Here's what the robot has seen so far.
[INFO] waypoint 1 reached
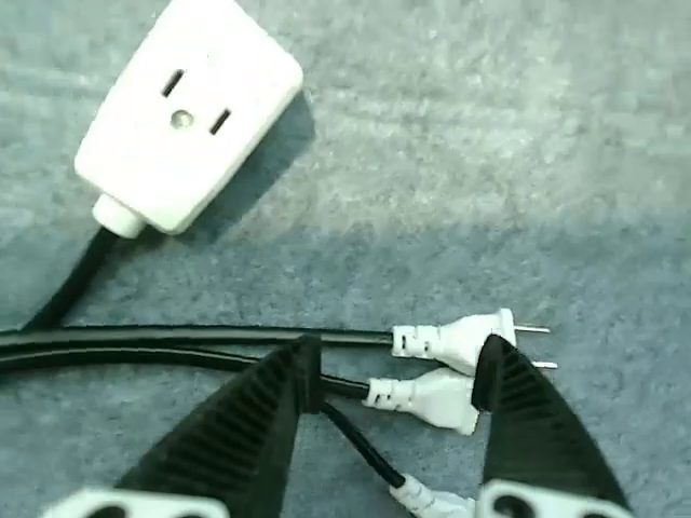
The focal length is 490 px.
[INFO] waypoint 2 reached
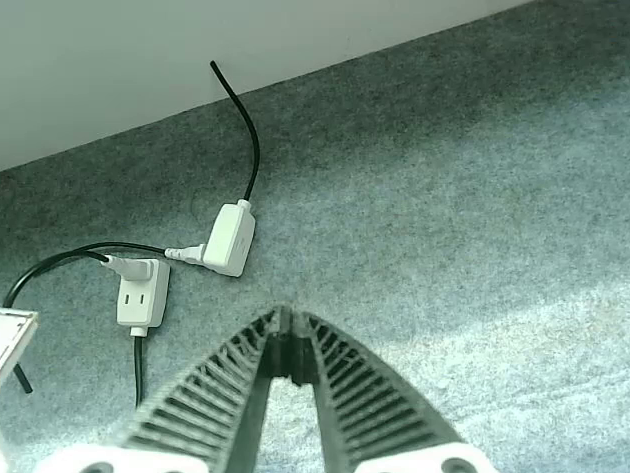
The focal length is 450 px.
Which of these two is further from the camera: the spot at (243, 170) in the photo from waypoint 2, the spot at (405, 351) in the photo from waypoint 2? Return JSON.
{"result": "spot at (243, 170) in the photo from waypoint 2"}

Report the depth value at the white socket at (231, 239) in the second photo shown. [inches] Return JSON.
{"result_in": 13.1}

